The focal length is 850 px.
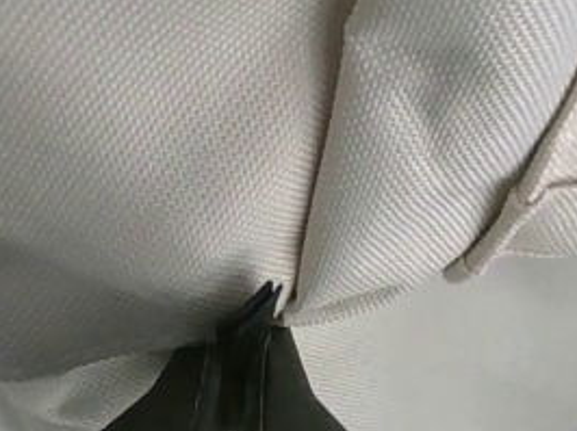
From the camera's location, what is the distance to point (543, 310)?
276 mm

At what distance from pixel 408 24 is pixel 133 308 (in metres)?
0.053

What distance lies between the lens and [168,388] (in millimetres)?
108

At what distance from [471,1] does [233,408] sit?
54 millimetres

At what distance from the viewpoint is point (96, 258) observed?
0.356 feet

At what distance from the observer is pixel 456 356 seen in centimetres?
23.7

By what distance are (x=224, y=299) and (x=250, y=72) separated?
0.035m

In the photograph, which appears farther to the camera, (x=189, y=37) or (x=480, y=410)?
(x=480, y=410)

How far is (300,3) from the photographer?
0.321 feet

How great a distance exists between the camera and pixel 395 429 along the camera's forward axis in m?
0.226

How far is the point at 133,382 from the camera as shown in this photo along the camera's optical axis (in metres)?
0.132

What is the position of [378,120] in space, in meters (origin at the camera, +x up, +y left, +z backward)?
(0.012, -0.011, -0.106)

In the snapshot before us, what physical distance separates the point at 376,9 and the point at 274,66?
0.014 metres

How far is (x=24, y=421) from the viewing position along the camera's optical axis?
18.3 cm

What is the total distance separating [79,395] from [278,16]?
6.9 centimetres

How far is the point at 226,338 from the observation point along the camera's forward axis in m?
0.125

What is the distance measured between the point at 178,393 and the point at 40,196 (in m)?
0.030

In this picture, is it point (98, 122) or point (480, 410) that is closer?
point (98, 122)

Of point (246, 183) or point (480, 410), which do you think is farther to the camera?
point (480, 410)

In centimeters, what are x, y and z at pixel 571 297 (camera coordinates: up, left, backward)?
(-2.8, -9.7, -29.1)

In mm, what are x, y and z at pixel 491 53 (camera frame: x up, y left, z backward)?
(19, -24, -101)

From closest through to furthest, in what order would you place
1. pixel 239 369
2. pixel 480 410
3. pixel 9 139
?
1. pixel 9 139
2. pixel 239 369
3. pixel 480 410

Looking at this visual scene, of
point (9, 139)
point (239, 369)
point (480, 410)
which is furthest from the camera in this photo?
point (480, 410)
